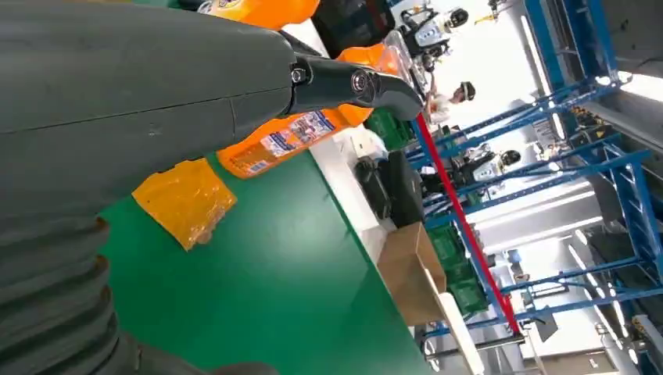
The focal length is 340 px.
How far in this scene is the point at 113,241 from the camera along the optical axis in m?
0.334

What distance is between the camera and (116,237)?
0.338m
